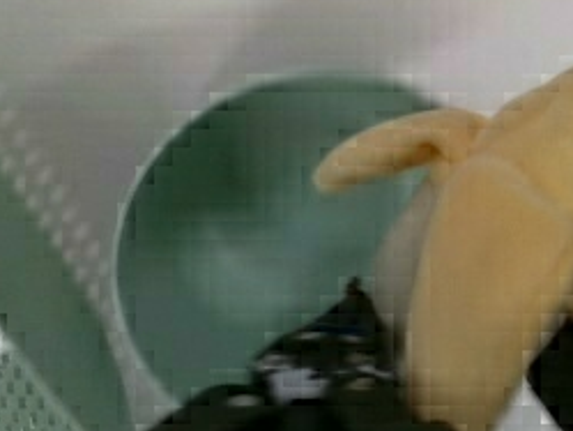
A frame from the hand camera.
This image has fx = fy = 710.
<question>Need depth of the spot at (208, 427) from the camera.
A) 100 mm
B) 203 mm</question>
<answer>A</answer>
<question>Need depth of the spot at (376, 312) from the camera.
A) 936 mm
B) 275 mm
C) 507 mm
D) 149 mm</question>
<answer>D</answer>
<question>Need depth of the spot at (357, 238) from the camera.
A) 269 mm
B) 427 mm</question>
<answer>A</answer>
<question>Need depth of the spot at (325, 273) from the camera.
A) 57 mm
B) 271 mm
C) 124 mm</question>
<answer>B</answer>
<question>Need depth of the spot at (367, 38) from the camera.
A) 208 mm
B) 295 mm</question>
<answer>B</answer>
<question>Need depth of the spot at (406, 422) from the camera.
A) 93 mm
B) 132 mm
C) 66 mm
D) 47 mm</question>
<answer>A</answer>
